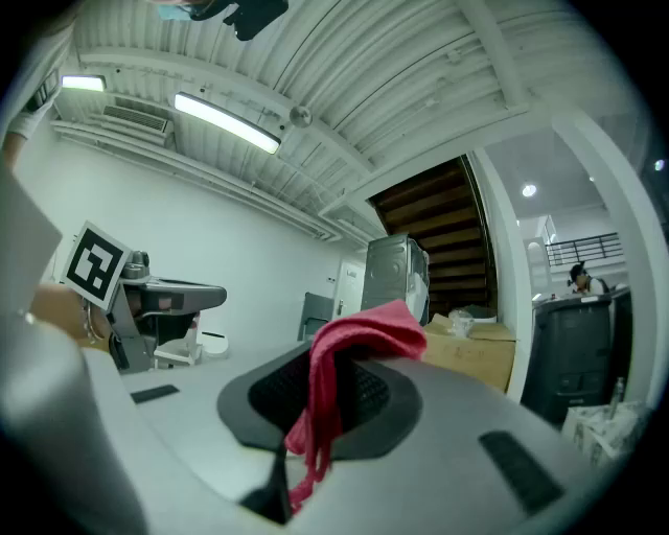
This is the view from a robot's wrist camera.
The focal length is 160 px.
**Question:** Compute the depth of the cloth @ (367, 324) in camera coordinates. Answer in centimeters. Digits only.
**Answer:** 10

**Question:** From the camera, how far is the point at (303, 232)? Answer in centimeters. Digits only.
**Answer:** 299

**Question:** Order the point at (413, 277) and the point at (207, 271) by distance to the camera: which is closest?
**Answer:** point at (413, 277)

**Question:** From where the camera sits, does the point at (405, 283) lie nearer than the point at (216, 262)? Return a boolean.
**Answer:** True

**Question:** By how much does the camera's distance to the point at (291, 179) exceed its distance to the point at (366, 331)? Answer in centimeters. Digits only.
**Answer:** 206

